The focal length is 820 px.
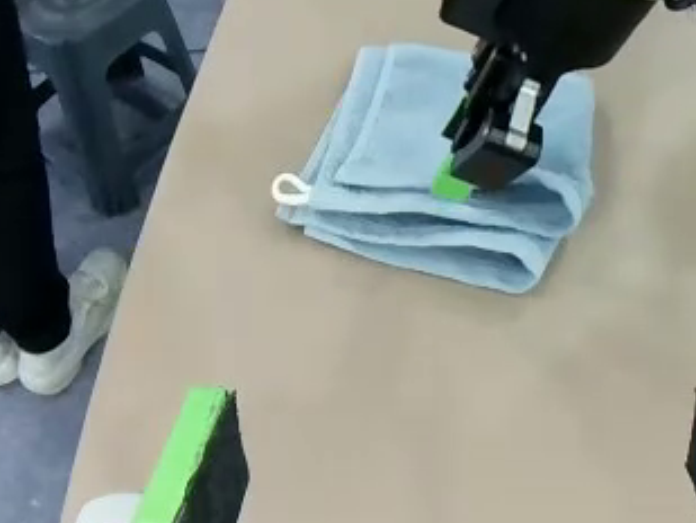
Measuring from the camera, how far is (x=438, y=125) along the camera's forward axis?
0.569 m

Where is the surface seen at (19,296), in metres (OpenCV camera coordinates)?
(-0.499, 0.060, 1.172)

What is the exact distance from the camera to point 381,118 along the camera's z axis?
1.893 ft

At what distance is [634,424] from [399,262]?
174 millimetres

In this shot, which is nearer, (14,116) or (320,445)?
(320,445)

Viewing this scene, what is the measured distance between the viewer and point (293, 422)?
45.7 cm

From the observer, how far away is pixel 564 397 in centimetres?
45.6

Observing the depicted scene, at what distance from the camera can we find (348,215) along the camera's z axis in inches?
20.96

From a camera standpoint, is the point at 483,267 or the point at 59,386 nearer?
the point at 483,267

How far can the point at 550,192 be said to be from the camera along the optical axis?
1.712 feet

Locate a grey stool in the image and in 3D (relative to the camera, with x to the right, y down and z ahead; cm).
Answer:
(97,5), at (-45.5, -44.1, 136.2)

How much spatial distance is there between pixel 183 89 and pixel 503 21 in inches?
57.71

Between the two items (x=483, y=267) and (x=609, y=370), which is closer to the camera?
(x=609, y=370)

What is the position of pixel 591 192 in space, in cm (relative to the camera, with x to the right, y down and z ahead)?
(16.2, -4.5, 52.9)

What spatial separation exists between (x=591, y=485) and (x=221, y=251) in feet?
0.878

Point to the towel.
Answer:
(420, 183)

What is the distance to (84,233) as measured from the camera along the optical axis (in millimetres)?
1647

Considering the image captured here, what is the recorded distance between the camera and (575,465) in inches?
17.05

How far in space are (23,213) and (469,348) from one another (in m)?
0.778
